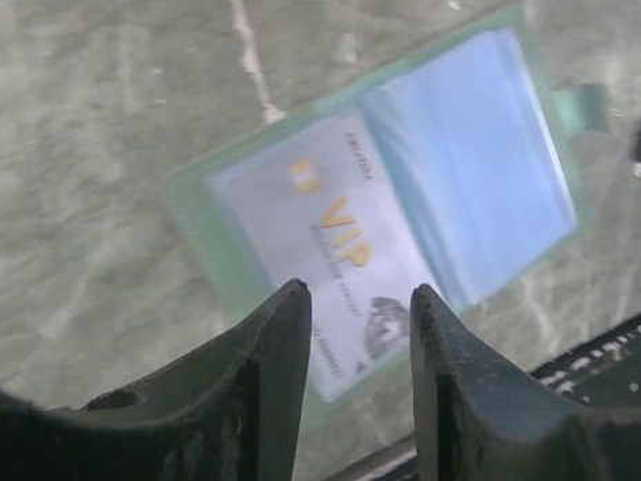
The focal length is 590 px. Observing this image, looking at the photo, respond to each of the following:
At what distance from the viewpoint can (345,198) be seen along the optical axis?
0.211 meters

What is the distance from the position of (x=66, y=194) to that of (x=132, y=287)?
0.035 m

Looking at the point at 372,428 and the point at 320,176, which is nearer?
the point at 320,176

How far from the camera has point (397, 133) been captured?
211mm

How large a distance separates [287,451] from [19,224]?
0.381ft

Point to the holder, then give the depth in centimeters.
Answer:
(492, 164), 22.2 centimeters

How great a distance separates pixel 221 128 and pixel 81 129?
0.042m

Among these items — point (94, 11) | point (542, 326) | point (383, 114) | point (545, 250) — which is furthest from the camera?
point (542, 326)

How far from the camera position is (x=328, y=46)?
0.210 metres

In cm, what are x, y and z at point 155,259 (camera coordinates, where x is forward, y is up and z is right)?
(20.1, -0.6, -5.3)

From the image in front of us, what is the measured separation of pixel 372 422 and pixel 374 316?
0.048m

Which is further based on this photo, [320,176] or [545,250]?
[545,250]

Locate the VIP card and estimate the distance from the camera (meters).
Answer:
(320, 238), 0.209 meters

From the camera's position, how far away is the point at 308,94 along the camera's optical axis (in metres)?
0.210

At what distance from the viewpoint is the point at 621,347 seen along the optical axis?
11.08 inches

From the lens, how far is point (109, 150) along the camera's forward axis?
19.1 cm

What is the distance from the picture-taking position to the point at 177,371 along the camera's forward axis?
9.1cm

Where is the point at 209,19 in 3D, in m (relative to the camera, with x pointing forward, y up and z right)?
(0.195, 0.072, -0.036)

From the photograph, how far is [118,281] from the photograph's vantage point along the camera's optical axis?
0.650 ft
